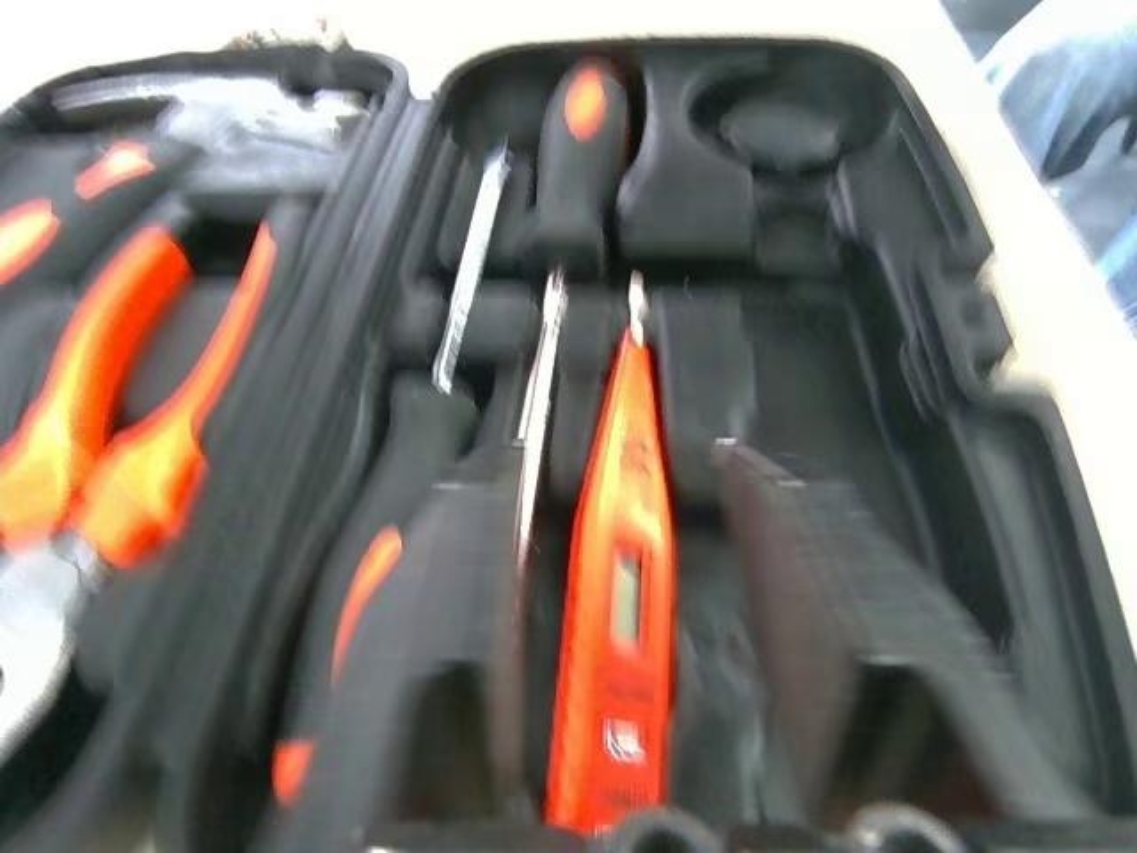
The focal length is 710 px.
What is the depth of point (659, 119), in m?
0.203
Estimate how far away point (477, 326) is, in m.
0.161
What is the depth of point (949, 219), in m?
0.164
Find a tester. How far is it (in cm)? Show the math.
Location: (612, 587)
Opposite edges: (570, 551), (675, 557)
Span in the image = √((675 - 570)² + (557 - 551)²) = 105 px
Physical span ≈ 1.8 cm
Distance from the camera = focal length × physical span / span in the image = 710 × 1.8 / 105 = 12.2 cm
